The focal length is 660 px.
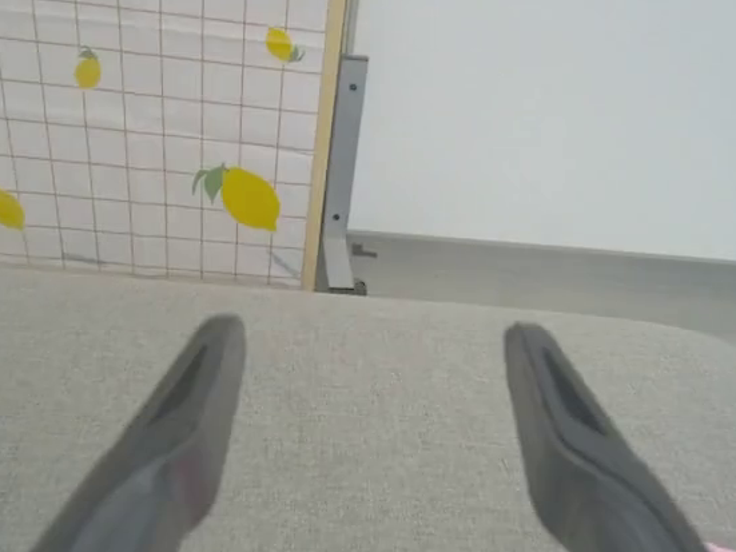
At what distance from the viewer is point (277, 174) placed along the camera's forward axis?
832 millimetres

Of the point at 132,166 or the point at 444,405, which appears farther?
the point at 132,166

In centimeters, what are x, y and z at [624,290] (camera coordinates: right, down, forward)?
(42.4, 2.5, 110.7)

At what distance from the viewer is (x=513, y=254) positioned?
1158mm

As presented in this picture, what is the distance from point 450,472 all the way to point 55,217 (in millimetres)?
723

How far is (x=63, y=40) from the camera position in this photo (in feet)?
2.411

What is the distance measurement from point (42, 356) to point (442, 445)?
202mm

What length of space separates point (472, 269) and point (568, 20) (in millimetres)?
402

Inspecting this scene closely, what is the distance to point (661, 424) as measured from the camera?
36.1cm

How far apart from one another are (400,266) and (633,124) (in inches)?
16.64

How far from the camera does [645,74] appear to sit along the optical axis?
0.990 metres

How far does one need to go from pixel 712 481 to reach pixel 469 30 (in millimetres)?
760

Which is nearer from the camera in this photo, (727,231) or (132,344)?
(132,344)

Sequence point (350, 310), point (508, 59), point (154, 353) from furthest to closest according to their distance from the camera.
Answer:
point (508, 59) > point (350, 310) > point (154, 353)

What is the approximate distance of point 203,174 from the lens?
82.7cm

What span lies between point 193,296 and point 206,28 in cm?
45.7

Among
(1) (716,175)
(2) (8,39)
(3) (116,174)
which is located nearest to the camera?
(2) (8,39)

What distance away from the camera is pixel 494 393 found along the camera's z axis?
36.1cm

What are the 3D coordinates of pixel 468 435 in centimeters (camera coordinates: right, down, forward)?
(4.9, 7.9, 32.7)

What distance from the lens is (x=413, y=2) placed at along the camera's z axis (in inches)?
35.96

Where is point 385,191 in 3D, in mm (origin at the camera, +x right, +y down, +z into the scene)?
(26, -135, 1057)

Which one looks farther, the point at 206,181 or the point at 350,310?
the point at 206,181

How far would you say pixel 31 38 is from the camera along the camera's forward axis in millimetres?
731
